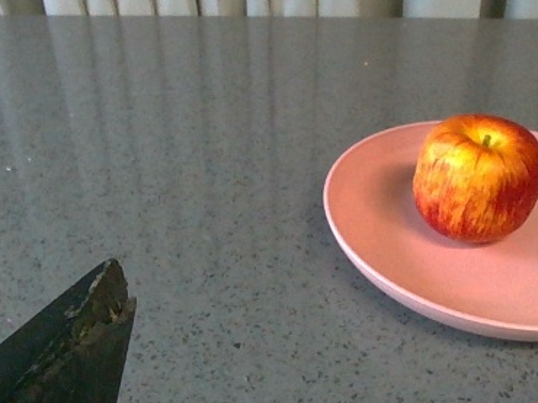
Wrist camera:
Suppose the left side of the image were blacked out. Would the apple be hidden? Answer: no
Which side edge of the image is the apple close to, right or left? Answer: right
